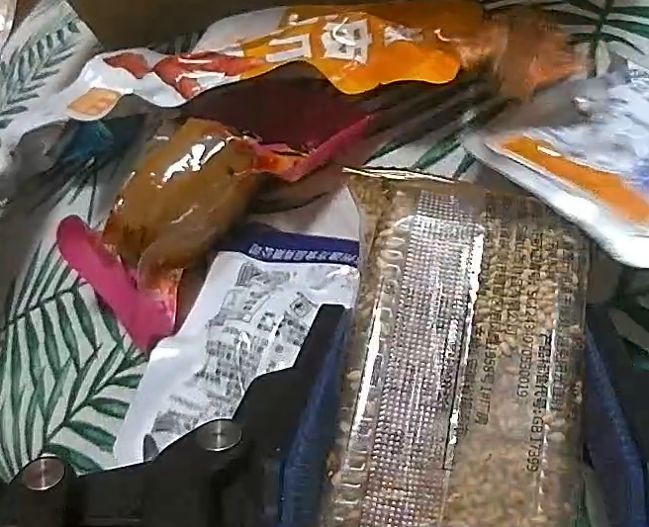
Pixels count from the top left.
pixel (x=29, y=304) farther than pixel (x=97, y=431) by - 6 cm
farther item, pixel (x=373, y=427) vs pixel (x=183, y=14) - Pixel (x=183, y=14)
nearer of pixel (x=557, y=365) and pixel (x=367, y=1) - Pixel (x=557, y=365)
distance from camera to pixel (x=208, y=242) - 19 cm
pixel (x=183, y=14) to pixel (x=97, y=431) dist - 20 cm
